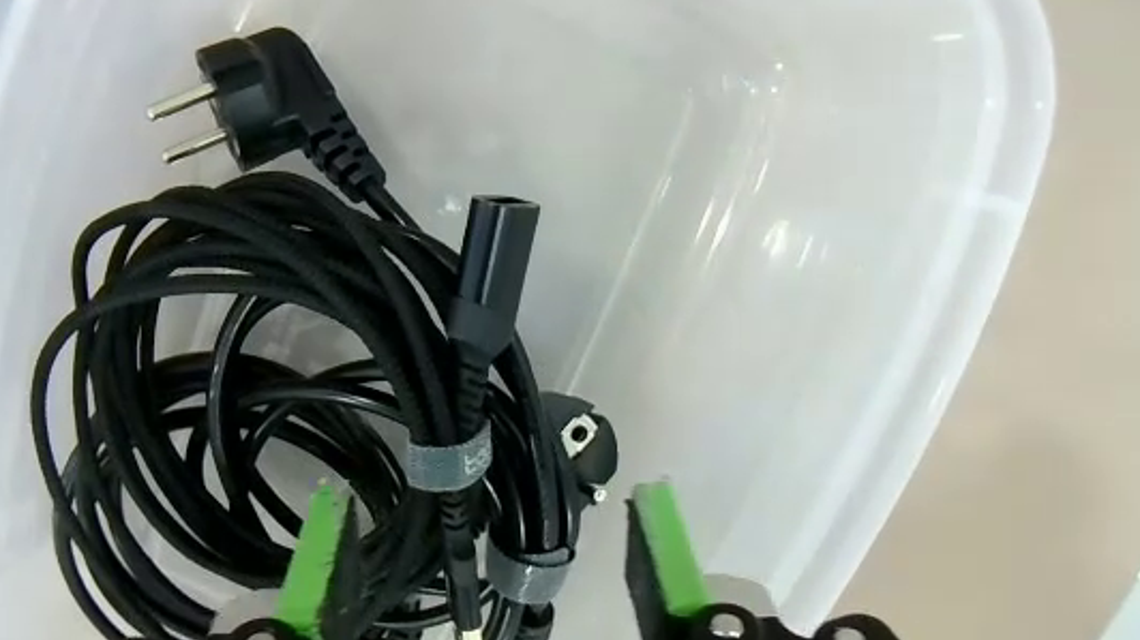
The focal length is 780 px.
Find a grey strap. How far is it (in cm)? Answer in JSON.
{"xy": [438, 469], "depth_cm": 16.8}
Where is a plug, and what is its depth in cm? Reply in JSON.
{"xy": [271, 95], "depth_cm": 18.8}
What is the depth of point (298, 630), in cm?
10.3
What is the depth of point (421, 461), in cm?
16.8
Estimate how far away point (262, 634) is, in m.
0.10
